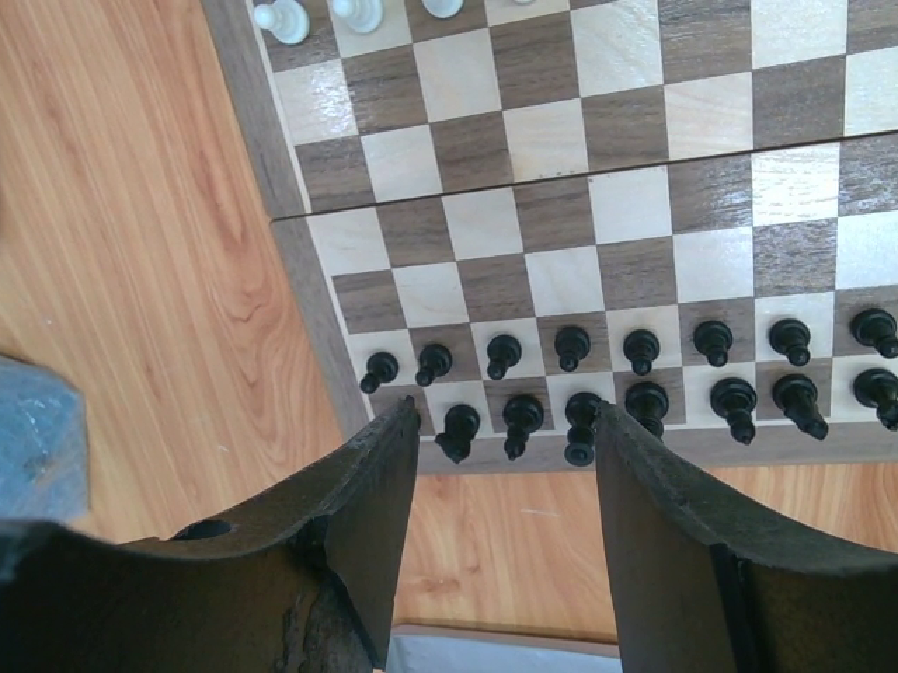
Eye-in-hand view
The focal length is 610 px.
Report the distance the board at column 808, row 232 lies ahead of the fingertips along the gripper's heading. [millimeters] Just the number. 100
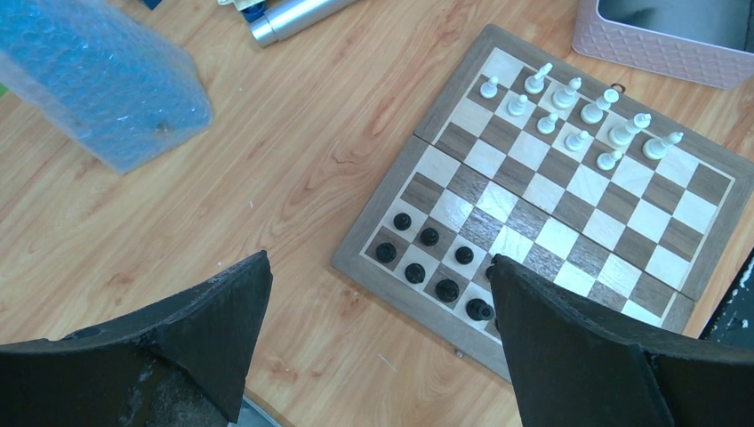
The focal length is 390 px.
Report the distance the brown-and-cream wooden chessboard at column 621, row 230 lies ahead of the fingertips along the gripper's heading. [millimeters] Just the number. 126
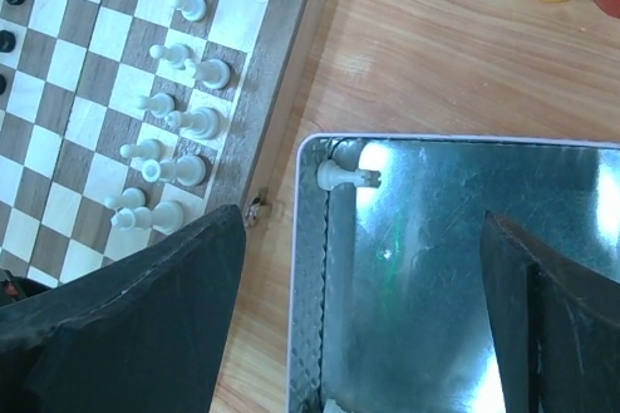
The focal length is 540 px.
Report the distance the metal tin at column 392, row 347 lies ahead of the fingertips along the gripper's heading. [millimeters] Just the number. 33
